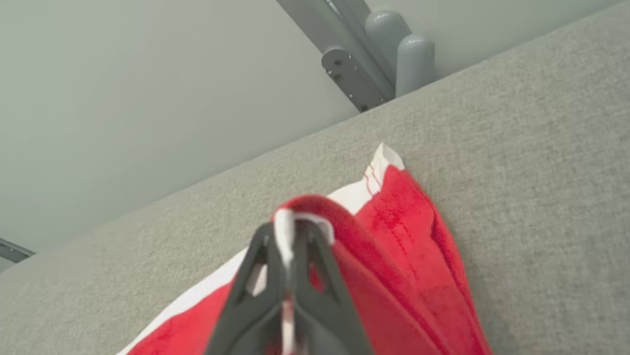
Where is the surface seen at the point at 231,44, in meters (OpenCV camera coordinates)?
(-0.096, -0.154, 0.532)

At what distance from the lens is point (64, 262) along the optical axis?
377 millimetres

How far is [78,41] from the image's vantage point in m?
0.544

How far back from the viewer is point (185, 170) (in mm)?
737

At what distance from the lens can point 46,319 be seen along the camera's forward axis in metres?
0.331

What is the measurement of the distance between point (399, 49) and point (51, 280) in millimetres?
424

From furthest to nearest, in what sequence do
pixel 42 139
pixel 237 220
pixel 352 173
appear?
pixel 42 139 → pixel 237 220 → pixel 352 173

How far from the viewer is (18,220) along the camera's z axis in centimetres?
95.2

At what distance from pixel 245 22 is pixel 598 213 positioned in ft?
1.402

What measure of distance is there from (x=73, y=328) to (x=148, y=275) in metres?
0.074

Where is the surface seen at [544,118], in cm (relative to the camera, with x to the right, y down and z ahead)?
(9.7, -2.5, 20.6)

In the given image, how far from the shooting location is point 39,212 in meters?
0.912

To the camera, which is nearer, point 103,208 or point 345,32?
point 345,32

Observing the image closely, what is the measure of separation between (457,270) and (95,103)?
1.965 feet

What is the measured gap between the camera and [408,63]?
52.8cm

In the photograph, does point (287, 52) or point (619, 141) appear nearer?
point (619, 141)

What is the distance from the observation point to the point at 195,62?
0.556m

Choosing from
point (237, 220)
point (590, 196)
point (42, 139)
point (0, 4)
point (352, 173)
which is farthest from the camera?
point (42, 139)

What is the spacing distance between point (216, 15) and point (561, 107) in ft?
1.294

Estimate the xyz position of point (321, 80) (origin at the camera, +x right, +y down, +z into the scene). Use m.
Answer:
(0.007, -0.117, 0.567)

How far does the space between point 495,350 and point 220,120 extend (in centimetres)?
53.6

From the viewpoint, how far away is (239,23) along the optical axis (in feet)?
1.669
